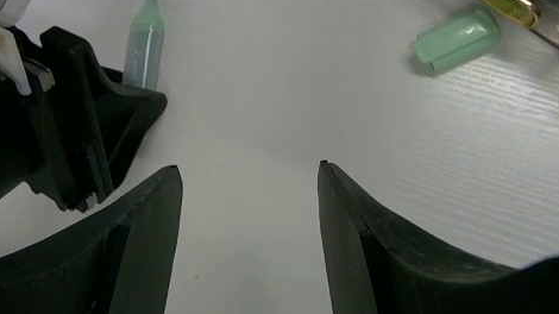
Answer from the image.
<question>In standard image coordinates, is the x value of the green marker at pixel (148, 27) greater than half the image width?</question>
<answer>no</answer>
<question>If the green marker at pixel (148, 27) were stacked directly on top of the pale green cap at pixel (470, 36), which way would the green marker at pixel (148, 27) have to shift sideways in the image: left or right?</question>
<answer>right</answer>
